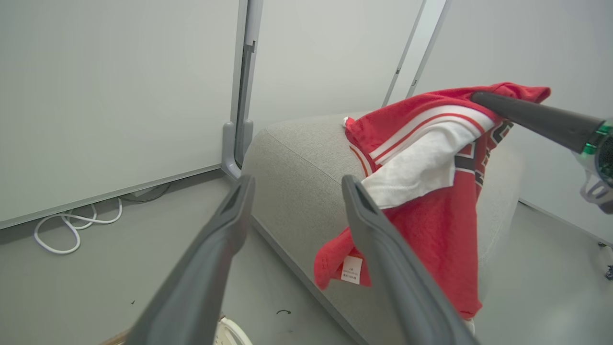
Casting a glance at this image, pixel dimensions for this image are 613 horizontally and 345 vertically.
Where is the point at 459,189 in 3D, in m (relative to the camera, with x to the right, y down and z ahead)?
(0.134, 0.022, 0.200)

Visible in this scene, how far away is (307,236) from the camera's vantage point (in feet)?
1.506

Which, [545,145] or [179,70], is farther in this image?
[545,145]

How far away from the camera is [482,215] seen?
1.286 ft

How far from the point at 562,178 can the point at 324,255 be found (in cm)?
149.4

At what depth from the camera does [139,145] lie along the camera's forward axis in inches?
24.33

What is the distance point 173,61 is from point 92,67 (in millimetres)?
169

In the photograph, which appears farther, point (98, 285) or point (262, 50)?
point (262, 50)

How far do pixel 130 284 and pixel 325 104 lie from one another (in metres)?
0.951

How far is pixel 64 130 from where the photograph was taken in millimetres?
487

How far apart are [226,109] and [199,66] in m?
0.156

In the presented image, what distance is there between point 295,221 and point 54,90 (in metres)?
0.557

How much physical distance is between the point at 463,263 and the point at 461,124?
11.8cm

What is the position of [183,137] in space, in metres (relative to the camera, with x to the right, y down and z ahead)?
(-0.367, -0.081, 0.697)

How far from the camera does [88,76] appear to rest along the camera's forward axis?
475 millimetres

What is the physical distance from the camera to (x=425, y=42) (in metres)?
1.250

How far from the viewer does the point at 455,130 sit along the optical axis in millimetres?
178

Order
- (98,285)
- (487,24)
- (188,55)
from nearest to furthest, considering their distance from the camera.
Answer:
1. (98,285)
2. (188,55)
3. (487,24)

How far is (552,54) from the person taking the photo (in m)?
0.902

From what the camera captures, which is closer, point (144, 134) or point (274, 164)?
point (274, 164)

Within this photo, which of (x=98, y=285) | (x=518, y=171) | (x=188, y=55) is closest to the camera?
(x=98, y=285)

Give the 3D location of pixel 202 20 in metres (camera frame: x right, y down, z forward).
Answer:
(-0.260, -0.365, 0.582)

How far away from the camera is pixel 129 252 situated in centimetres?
56.8
